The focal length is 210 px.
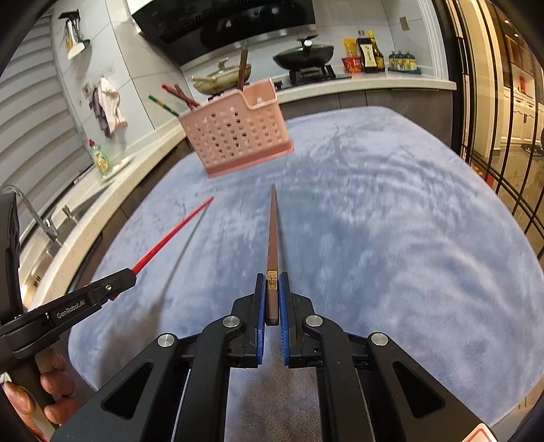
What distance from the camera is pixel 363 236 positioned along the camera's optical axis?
0.606 ft

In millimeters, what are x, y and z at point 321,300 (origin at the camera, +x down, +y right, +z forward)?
(56, 37, 156)

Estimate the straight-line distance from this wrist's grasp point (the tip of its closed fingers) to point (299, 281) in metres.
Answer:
0.051

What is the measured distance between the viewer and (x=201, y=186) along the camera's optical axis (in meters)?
0.389

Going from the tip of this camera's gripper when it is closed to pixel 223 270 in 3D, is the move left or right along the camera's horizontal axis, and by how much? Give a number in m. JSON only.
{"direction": "left", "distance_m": 0.054}

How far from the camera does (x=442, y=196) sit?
0.597 ft

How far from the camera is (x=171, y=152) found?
0.702 m

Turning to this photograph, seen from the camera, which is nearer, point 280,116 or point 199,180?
point 280,116

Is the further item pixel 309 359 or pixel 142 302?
pixel 142 302

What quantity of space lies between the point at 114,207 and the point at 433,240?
61.3 cm

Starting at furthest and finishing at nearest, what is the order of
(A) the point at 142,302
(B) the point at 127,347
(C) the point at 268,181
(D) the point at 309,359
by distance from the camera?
(C) the point at 268,181
(A) the point at 142,302
(B) the point at 127,347
(D) the point at 309,359

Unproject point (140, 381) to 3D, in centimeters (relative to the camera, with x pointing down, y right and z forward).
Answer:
(4.9, -4.3, 4.4)

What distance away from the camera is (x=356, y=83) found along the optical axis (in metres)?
0.633

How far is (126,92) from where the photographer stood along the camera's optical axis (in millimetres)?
632

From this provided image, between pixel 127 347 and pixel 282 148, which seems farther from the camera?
pixel 282 148

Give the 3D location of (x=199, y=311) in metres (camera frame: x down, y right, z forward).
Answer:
(0.080, -0.072, 0.182)

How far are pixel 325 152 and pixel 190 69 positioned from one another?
1311 millimetres

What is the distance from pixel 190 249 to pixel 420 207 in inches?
10.93

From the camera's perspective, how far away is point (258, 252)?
216 mm

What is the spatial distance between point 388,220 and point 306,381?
161mm

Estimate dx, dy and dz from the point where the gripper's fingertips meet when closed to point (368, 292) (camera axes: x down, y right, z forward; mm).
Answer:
(13, 72, 16)

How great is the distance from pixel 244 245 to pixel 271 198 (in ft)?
0.242

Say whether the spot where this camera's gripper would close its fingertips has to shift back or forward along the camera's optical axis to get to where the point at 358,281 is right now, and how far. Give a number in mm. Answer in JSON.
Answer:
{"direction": "forward", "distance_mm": 26}

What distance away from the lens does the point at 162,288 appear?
0.727ft

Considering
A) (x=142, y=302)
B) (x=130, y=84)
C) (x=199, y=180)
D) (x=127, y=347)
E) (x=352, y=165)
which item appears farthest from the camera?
(x=130, y=84)

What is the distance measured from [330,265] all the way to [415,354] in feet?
0.343

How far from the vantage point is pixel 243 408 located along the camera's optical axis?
10.7cm
